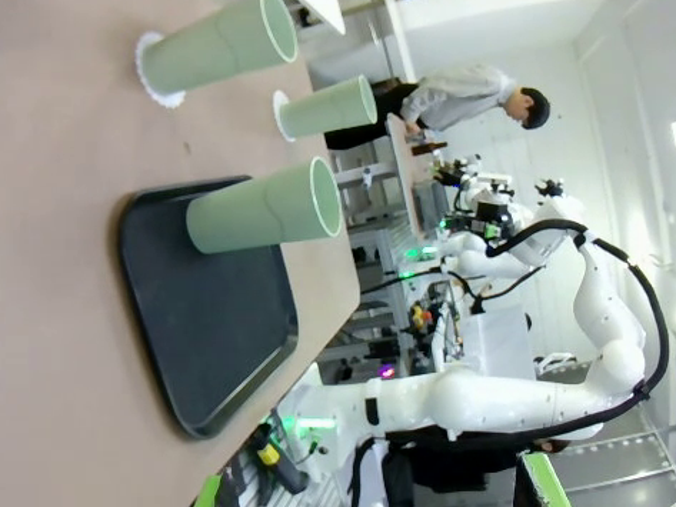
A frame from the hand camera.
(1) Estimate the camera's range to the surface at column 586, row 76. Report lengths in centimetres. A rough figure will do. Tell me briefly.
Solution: Maybe 456 centimeters.
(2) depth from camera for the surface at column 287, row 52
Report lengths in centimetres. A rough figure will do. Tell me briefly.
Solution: Close to 54 centimeters.
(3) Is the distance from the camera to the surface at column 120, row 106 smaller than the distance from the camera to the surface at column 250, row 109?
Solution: yes
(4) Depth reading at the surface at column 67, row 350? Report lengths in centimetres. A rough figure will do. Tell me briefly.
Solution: About 37 centimeters from the camera.
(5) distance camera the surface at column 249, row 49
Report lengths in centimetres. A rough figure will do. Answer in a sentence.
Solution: I'd say 50 centimeters.
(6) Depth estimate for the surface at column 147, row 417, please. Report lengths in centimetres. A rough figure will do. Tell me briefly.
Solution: 44 centimeters or so.
